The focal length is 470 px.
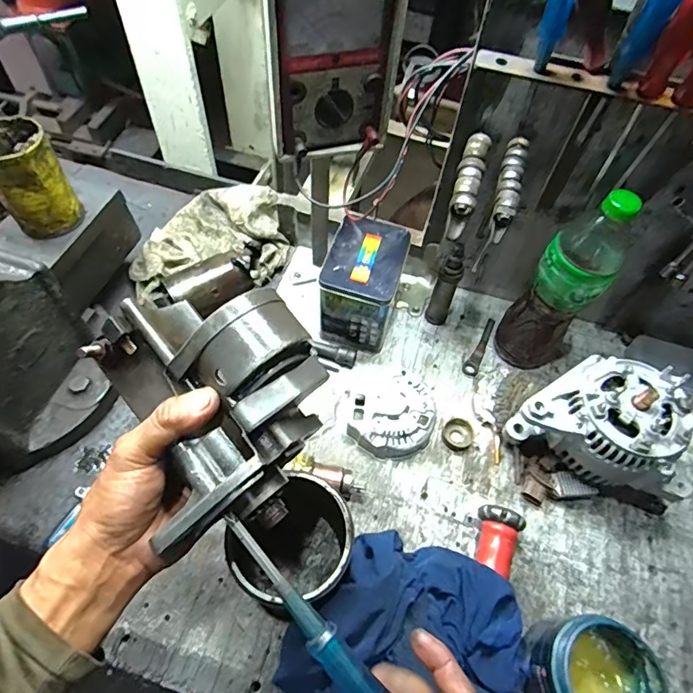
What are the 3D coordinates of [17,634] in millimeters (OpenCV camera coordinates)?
(-190, 166, 274)

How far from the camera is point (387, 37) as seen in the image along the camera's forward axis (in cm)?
43.8

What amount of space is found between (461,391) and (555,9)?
1.379 feet

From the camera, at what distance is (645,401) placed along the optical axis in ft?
1.576

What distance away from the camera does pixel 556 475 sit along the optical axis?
1.846ft

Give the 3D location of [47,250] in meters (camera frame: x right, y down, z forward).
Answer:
(-0.361, -0.116, 0.573)

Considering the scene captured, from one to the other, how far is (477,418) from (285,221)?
414mm

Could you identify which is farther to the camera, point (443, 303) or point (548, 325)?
point (443, 303)

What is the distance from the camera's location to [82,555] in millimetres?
286

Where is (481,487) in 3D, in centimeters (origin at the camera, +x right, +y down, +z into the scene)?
(16.3, 17.1, 57.4)

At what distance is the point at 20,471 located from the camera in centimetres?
57.4

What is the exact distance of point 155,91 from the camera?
85.1 cm

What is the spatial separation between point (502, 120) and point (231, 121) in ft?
3.014

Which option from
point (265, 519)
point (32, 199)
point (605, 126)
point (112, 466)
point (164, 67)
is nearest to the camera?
point (112, 466)

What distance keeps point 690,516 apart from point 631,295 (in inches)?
11.23

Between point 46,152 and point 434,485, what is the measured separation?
0.582 meters

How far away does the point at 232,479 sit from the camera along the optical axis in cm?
28.2

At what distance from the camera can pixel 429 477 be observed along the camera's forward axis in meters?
0.577

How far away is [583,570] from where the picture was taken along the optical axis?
0.533m

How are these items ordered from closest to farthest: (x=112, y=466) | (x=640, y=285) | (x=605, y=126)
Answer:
(x=112, y=466) < (x=605, y=126) < (x=640, y=285)

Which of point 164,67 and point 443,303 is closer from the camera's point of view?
point 443,303

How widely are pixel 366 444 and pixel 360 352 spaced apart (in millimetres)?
140

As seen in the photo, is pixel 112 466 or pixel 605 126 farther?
pixel 605 126
